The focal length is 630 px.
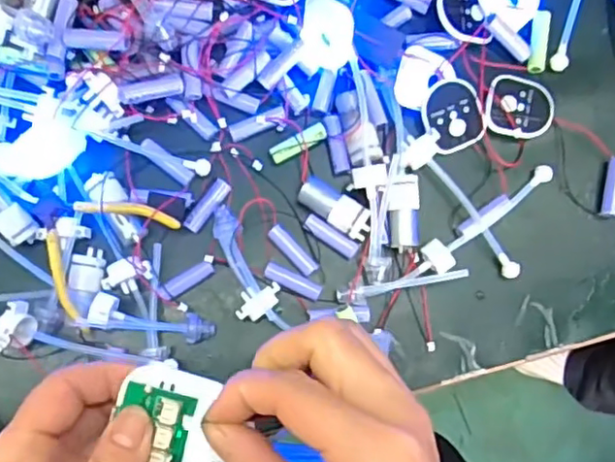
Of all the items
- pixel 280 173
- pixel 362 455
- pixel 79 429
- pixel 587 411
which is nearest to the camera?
pixel 362 455

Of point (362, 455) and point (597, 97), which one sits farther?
point (597, 97)

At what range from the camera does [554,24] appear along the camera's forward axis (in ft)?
1.936

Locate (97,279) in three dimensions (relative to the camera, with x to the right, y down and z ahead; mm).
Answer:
(-170, 40, 503)

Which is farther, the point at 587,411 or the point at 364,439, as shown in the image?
the point at 587,411

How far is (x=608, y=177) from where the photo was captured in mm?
564

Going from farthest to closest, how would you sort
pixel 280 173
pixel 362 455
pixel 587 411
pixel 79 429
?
pixel 587 411 > pixel 280 173 > pixel 79 429 > pixel 362 455

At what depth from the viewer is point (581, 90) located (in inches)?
23.17

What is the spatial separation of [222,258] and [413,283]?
0.163 metres

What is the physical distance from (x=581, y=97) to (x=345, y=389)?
0.467 meters

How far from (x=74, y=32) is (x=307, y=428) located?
0.424 m

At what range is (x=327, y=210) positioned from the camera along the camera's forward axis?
527 mm

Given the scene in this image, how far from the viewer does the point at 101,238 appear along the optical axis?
536 mm

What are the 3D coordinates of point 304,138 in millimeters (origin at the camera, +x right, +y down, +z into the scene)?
(-3, -76, 539)

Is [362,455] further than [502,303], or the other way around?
[502,303]

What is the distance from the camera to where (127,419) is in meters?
0.235

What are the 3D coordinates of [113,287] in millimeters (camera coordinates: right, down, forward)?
(-159, 48, 510)

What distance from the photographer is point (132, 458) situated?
0.752 ft

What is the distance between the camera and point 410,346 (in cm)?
53.3

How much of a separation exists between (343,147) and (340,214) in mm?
61

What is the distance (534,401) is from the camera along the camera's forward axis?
135.3 cm

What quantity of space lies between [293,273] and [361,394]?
306 mm

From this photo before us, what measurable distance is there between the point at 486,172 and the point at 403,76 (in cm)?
11.1
